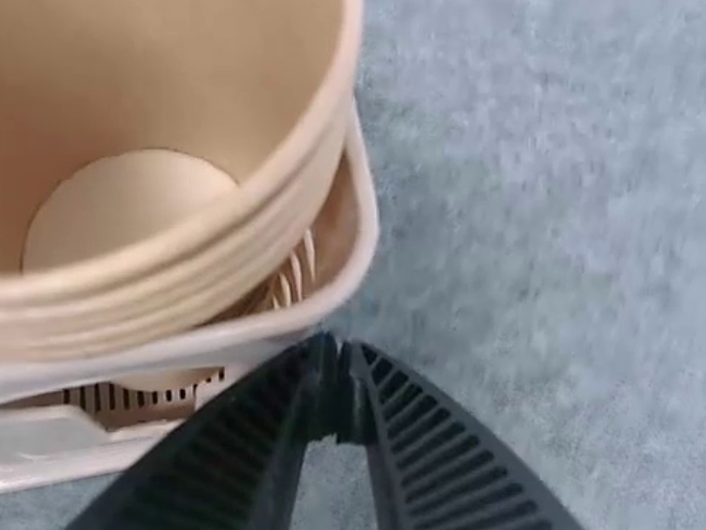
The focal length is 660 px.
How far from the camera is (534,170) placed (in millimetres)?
304

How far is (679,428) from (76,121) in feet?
0.83

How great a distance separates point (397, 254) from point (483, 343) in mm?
51

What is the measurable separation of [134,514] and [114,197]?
129mm

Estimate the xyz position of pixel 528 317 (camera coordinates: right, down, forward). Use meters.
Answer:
(0.074, 0.022, 0.278)

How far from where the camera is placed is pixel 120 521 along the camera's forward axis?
81 millimetres

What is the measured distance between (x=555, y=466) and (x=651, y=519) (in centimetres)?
4.3

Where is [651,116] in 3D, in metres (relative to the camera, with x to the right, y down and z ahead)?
(0.150, -0.075, 0.329)

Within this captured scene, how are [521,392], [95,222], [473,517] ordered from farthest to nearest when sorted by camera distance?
[521,392], [95,222], [473,517]

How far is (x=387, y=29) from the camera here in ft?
1.04

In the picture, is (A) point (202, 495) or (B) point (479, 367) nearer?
(A) point (202, 495)

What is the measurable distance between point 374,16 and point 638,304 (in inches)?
7.13

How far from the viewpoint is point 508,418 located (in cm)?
26.1

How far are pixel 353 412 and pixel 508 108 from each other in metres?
0.23

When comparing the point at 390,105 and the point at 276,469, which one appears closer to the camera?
the point at 276,469

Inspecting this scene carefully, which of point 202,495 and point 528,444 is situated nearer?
point 202,495

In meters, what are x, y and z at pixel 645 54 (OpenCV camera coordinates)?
(0.153, -0.110, 0.342)

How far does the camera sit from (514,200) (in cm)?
29.7

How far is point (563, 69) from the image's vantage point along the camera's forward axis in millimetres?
328

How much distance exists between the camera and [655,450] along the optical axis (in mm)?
269

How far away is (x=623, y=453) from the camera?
0.27 metres

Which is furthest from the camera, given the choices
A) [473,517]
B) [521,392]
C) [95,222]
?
[521,392]

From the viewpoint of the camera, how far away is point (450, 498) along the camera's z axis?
0.292ft
